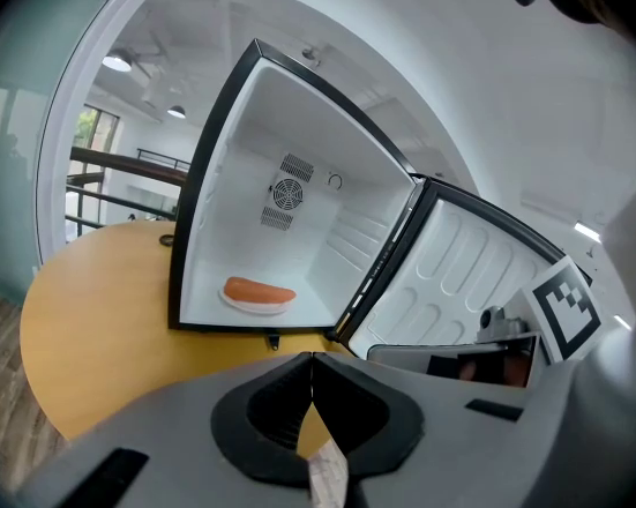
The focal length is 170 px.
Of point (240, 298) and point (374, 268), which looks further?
point (374, 268)

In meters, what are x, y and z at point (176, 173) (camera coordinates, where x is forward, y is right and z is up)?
(0.678, -0.694, 0.411)

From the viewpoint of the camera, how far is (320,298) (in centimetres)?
52.6

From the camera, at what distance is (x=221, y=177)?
0.356 metres

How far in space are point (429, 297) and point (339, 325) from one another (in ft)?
0.805

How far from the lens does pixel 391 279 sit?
0.365 meters

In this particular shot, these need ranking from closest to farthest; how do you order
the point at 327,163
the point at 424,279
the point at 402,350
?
the point at 402,350
the point at 424,279
the point at 327,163

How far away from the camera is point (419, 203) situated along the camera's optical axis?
34.6cm

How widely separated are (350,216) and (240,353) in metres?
0.444

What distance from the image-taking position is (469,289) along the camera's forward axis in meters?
0.279

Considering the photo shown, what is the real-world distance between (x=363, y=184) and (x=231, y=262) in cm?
43.6

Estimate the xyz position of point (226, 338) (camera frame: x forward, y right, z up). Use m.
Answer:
(0.311, -0.189, -0.175)

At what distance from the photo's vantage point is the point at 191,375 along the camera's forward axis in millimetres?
206

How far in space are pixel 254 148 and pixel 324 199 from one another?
239mm

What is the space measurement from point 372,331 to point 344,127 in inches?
16.63

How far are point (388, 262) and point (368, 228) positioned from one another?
4.32 inches

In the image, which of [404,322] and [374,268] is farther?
[374,268]

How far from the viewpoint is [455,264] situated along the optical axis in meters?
0.300

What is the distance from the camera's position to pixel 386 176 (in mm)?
375

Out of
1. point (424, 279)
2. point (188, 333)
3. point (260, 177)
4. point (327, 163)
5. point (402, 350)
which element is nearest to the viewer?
point (402, 350)

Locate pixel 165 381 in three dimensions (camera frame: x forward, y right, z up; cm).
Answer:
(17.3, -23.5, -19.4)

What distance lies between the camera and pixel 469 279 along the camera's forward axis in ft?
0.921

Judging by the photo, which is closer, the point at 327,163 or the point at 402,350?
the point at 402,350
